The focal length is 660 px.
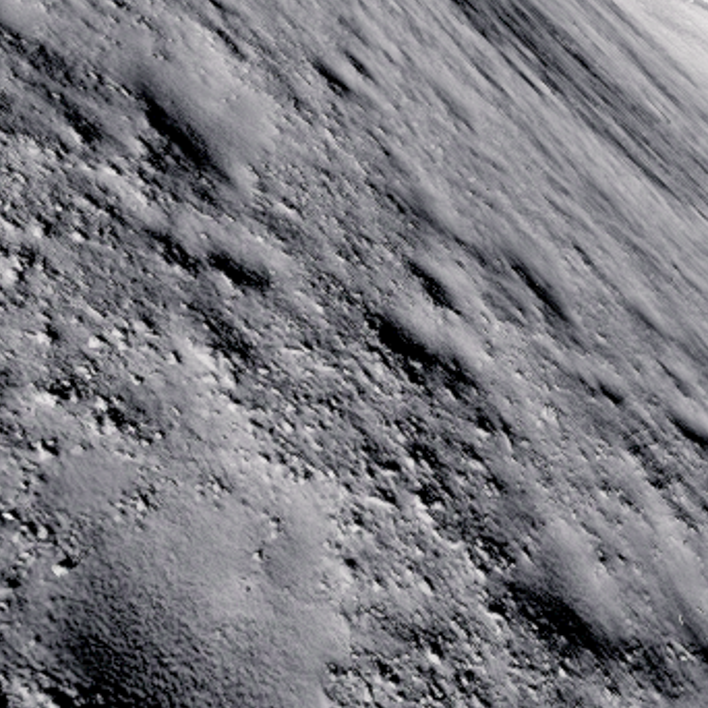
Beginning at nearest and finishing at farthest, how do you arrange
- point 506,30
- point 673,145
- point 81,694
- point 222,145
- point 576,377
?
point 81,694 < point 222,145 < point 576,377 < point 506,30 < point 673,145

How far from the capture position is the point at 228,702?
286cm

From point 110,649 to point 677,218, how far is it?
51.9 feet

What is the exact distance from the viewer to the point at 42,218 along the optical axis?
3928mm

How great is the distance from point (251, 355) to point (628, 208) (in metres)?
10.8

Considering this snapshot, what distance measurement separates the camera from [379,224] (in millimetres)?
6081

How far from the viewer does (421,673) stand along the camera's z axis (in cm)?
338

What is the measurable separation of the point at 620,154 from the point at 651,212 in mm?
3007

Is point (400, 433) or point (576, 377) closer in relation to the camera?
point (400, 433)

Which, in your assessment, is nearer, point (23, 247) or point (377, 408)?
point (23, 247)

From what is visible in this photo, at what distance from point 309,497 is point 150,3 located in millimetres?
4969

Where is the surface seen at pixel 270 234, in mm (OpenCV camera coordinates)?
(-575, -894, 5017)

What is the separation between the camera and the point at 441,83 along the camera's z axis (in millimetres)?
10230

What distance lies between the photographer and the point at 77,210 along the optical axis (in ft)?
13.5

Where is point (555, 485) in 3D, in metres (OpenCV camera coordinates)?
(1.59, 1.01, 5.03)

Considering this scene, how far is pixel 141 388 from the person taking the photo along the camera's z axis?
358cm

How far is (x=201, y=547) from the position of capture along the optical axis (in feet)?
10.5

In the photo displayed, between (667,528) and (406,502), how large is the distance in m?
2.93

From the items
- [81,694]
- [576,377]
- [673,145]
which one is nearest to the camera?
[81,694]

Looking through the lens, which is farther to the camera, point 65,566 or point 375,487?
point 375,487

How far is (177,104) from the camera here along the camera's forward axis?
5426 millimetres

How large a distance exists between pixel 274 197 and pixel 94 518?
120 inches

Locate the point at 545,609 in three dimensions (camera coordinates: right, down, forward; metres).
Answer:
(1.22, 1.60, 4.12)
